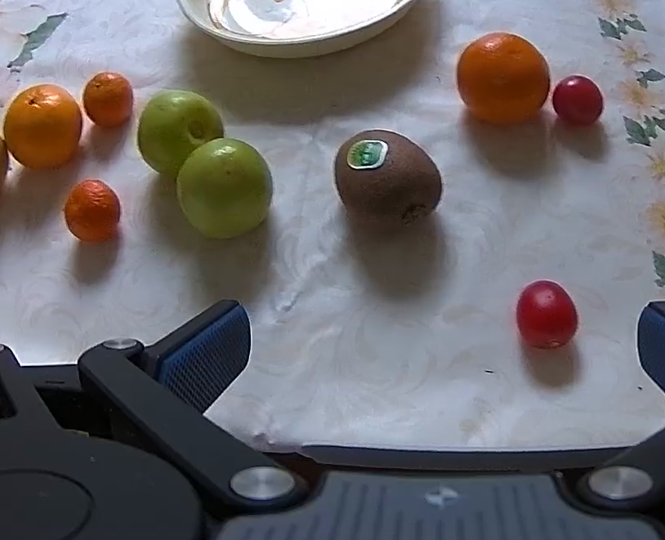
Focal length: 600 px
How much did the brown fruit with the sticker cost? I can't tell its price from the photo.
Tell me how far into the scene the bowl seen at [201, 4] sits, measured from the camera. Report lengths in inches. 16.3
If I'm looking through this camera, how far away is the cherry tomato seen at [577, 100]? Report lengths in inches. 12.8
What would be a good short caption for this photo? Assorted fruit on a tablecloth before a gripper
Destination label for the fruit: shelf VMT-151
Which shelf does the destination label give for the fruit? Shelf VMT-151
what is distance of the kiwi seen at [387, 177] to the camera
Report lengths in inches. 11.7
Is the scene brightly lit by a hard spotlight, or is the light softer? Softer light, with soft shadows
